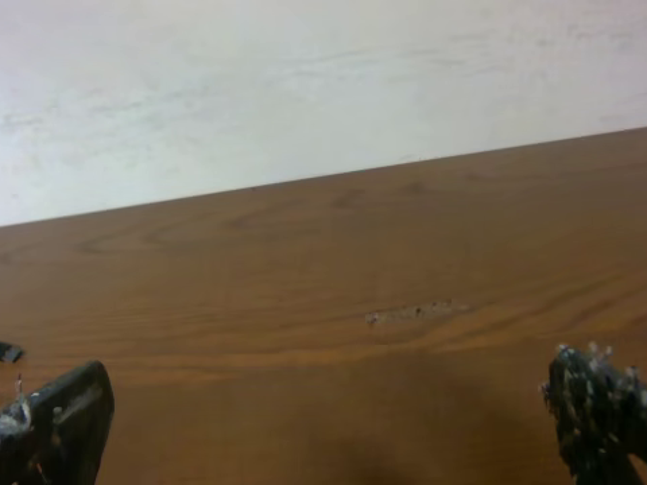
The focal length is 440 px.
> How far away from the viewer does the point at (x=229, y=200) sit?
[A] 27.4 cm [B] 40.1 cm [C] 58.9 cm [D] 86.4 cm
C
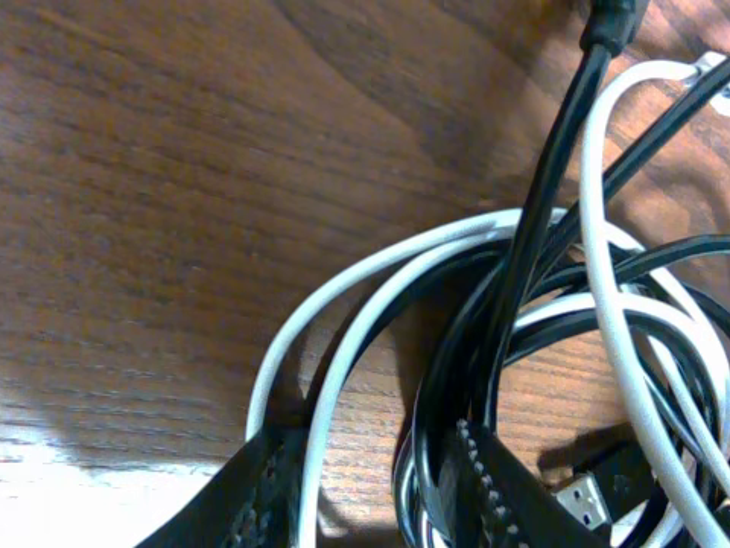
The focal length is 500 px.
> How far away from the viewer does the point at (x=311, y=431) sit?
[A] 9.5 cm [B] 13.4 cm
A
